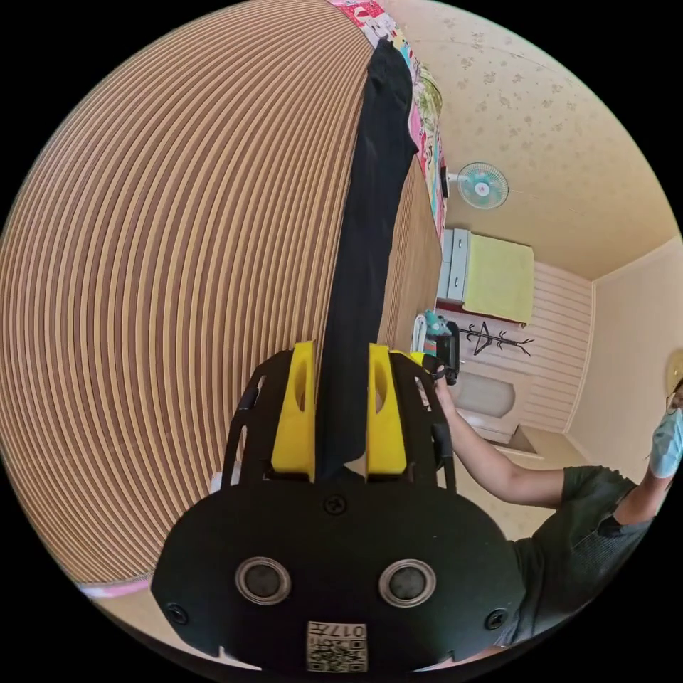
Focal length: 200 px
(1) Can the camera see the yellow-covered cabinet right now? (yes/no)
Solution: Yes.
